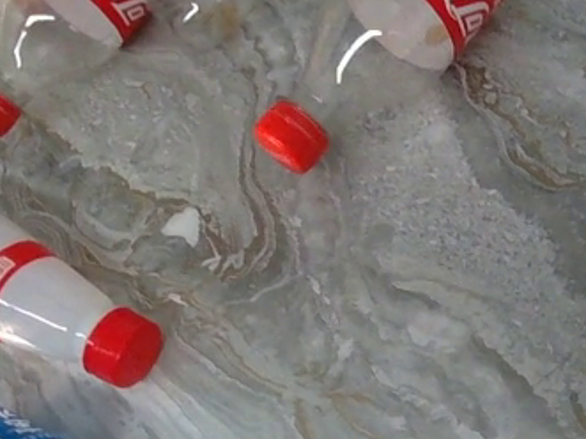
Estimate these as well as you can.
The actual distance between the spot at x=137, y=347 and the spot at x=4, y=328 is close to 58 millimeters.
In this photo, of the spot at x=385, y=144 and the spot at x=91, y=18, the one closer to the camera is the spot at x=385, y=144.
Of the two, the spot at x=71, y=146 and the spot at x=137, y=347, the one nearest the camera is the spot at x=137, y=347.
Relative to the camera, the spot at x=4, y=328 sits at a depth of 298 millimeters.
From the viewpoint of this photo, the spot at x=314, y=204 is 315 millimeters away.
